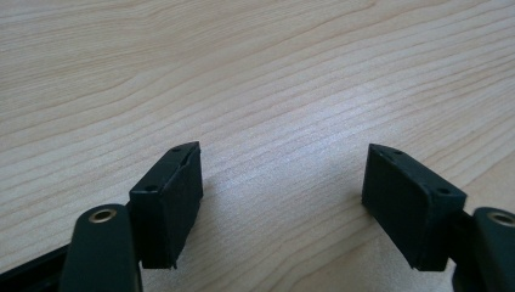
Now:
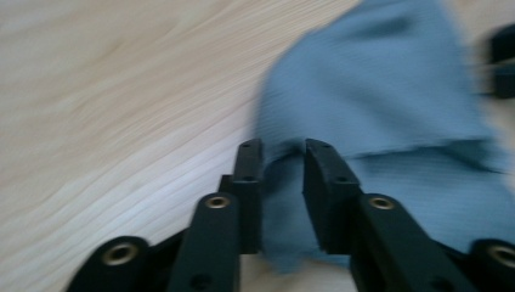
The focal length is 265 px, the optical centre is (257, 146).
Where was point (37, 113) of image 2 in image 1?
[115, 13]
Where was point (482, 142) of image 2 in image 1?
out of view
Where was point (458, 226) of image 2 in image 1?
out of view
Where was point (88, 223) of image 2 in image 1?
[164, 106]
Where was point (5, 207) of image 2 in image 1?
[81, 85]
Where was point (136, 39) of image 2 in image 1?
out of view
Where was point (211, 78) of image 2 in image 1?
out of view
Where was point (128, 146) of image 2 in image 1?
[207, 46]
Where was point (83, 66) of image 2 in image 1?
out of view
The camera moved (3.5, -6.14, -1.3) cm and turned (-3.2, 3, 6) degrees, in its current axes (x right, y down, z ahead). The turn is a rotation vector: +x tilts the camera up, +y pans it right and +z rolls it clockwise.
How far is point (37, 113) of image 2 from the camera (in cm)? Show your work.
Match in image 1: (115, 13)
Lens distortion: small
Without the rotation = (115, 13) rotated by (3.2, -3, -6) degrees = (77, 7)
Disparity in y = 7 − 113 = -106 px
Pixels from centre = 7 − 146 = -139 px
Depth = (focal length × move down − pixels from centre × move ahead) ÷ disparity = (265 × (-6.14) − (-139) × (-1.3)) ÷ (-106) = (-1627.1 − 180.7) ÷ (-106) = -1807.8 ÷ (-106) = 17.1 cm
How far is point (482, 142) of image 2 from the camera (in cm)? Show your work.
Match in image 1: out of view, so can't triangulate
Depth ≈ 14.4 cm
